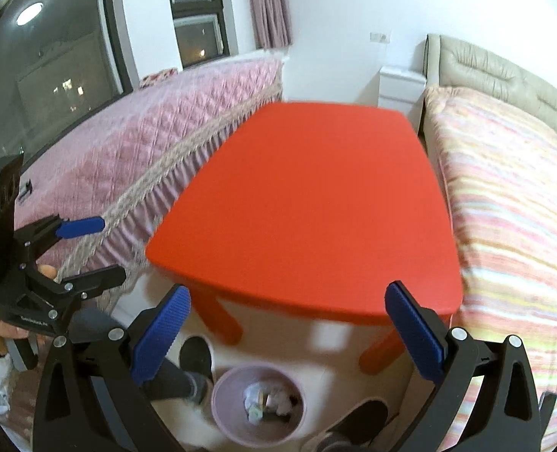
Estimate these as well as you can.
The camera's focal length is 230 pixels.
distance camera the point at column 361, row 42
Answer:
~1.414 m.
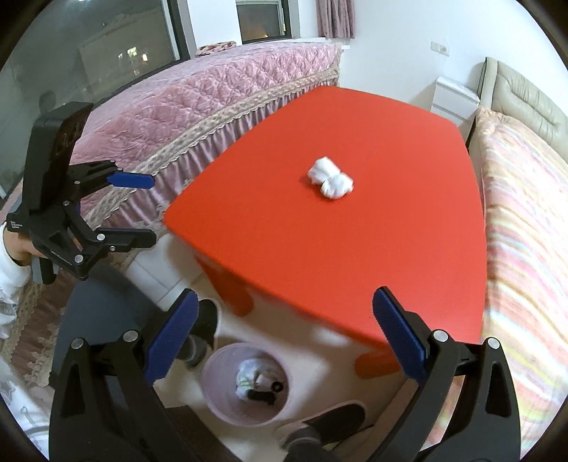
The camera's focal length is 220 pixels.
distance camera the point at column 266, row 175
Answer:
~0.369 m.
